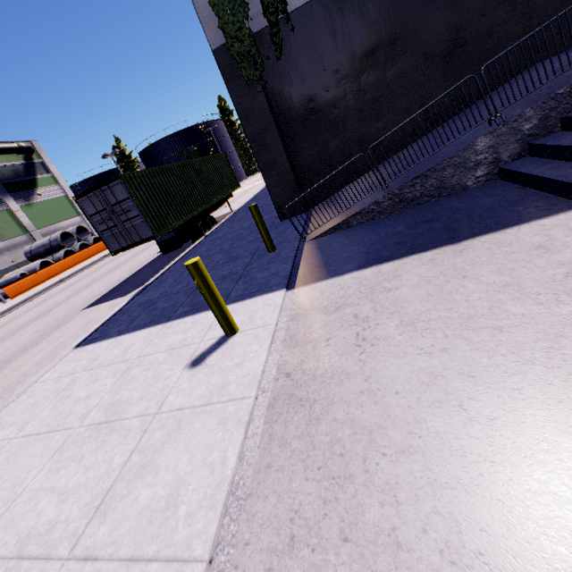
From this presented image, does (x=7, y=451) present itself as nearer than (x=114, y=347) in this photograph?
Yes

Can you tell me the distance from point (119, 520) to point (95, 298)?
11462mm

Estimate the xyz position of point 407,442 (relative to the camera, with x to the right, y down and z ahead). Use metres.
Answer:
(0.83, 1.07, 1.96)

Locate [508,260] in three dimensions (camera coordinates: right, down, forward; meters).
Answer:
(2.54, -0.29, 3.26)

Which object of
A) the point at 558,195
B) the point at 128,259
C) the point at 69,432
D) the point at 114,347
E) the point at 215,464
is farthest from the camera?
the point at 128,259

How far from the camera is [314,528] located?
68.2 inches

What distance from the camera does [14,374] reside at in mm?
7191

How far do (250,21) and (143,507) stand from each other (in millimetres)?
10380

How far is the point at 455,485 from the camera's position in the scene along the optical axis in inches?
65.1

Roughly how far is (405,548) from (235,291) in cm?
455

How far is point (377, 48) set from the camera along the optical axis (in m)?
7.58

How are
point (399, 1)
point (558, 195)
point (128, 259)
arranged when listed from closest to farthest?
point (558, 195) < point (399, 1) < point (128, 259)

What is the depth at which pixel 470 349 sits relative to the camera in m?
2.42

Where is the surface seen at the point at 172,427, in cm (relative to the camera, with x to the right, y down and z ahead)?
(-116, 145, 292)

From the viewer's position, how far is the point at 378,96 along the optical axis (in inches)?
317

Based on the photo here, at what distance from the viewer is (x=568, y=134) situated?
15.7 ft

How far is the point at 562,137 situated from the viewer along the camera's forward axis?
478cm

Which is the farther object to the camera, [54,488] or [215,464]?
[54,488]

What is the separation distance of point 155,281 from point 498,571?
9.33m

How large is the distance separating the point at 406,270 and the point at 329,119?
658cm

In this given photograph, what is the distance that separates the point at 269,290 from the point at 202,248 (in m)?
6.56

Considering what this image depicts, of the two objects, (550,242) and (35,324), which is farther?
(35,324)

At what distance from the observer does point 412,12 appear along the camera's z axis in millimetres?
7168
